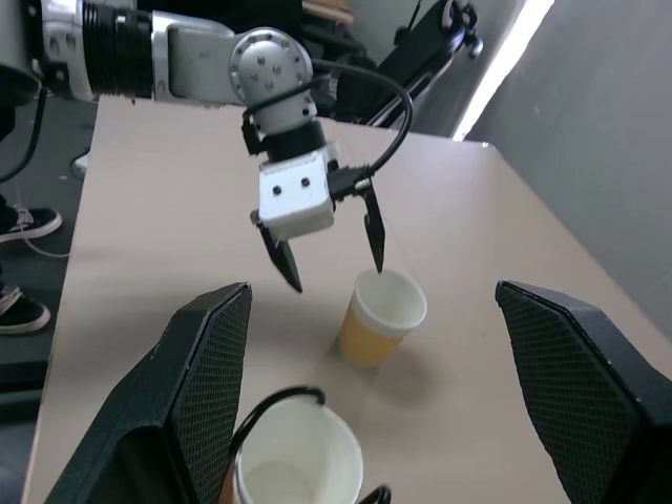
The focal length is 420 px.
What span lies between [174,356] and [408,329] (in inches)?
12.61

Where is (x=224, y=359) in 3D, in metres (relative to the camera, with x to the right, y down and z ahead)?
(-0.021, 0.021, 0.083)

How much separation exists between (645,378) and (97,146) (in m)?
0.61

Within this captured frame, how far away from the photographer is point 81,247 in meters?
0.43

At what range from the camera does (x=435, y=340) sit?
477 mm

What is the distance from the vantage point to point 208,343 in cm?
7.4

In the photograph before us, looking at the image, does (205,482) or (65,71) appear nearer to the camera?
(205,482)

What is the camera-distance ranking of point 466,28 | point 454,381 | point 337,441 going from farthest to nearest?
1. point 466,28
2. point 454,381
3. point 337,441

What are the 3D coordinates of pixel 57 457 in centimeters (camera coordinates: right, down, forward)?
(-19.6, 14.8, 29.7)

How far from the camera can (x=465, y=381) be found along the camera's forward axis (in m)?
0.45

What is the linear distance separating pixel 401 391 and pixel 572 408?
1.192ft

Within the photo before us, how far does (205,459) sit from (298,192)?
0.758ft

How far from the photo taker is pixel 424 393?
42.5 cm

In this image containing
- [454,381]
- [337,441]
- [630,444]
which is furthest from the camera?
[454,381]

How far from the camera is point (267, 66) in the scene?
0.941ft

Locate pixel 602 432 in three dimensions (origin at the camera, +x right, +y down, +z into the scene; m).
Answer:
(0.044, 0.029, 0.066)

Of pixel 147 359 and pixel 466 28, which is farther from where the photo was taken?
pixel 466 28

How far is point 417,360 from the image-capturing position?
45.1 cm

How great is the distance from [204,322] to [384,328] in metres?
0.31

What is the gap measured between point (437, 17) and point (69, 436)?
1391 mm

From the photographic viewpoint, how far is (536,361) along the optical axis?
0.285 feet

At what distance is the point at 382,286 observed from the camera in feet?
1.38

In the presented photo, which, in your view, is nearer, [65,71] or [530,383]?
[530,383]
